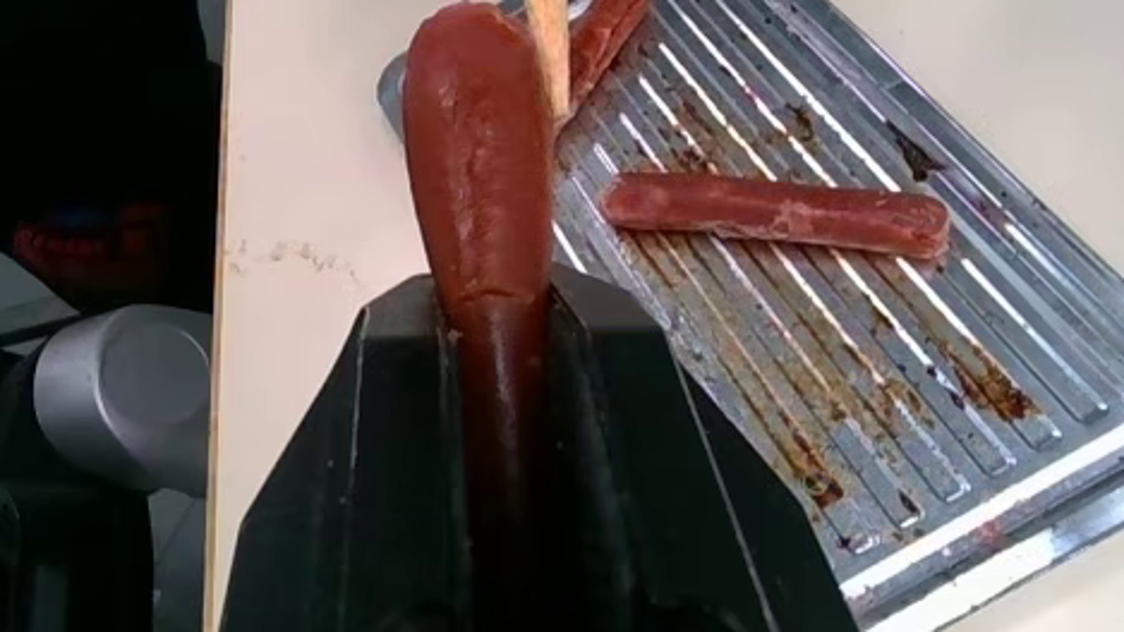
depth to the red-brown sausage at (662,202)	26 centimetres
